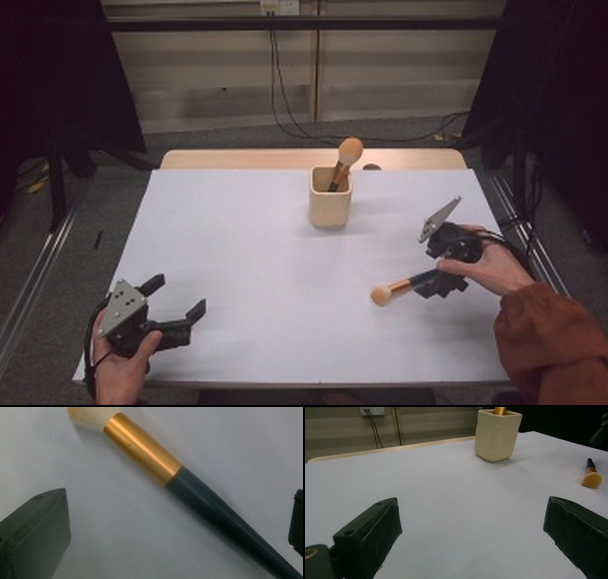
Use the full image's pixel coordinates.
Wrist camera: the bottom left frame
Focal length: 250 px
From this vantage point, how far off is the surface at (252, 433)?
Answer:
The camera is 14.6 centimeters from the surface at (252, 433).
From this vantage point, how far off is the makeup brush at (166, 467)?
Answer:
The camera is 13.4 centimeters from the makeup brush at (166, 467).
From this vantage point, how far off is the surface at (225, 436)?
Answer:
The camera is 14.7 centimeters from the surface at (225, 436).
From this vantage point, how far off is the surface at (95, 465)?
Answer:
The camera is 15.3 centimeters from the surface at (95, 465).
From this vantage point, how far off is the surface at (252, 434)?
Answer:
The camera is 14.6 centimeters from the surface at (252, 434).
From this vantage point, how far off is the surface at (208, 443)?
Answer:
The camera is 14.8 centimeters from the surface at (208, 443).
